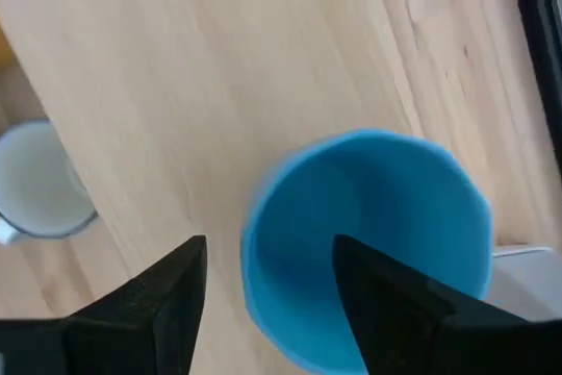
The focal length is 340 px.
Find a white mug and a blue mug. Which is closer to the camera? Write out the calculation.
White mug: at (37, 193), depth ≈ 24.2 cm
Blue mug: at (317, 202), depth ≈ 18.8 cm
Comparison: 18.8 < 24.2
Answer: blue mug
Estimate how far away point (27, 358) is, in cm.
3.5
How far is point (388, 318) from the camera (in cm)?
7.4
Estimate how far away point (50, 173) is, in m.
0.243
